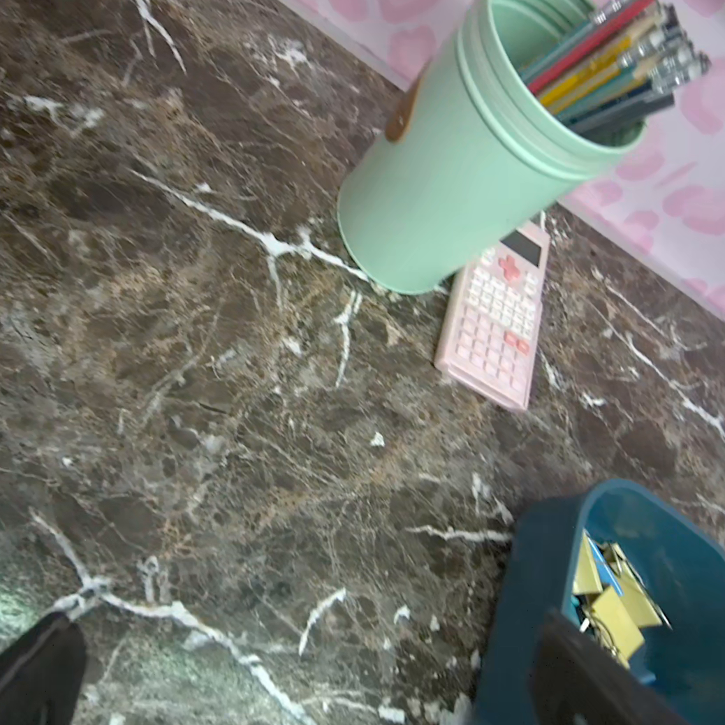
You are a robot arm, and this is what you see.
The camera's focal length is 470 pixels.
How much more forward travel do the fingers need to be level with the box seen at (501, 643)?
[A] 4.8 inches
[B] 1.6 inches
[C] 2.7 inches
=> A
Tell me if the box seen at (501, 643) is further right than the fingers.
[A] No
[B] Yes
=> B
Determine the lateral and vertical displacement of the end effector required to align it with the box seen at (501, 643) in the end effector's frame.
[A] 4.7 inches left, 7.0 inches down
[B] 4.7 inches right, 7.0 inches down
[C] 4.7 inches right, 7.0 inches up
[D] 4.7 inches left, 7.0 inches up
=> B
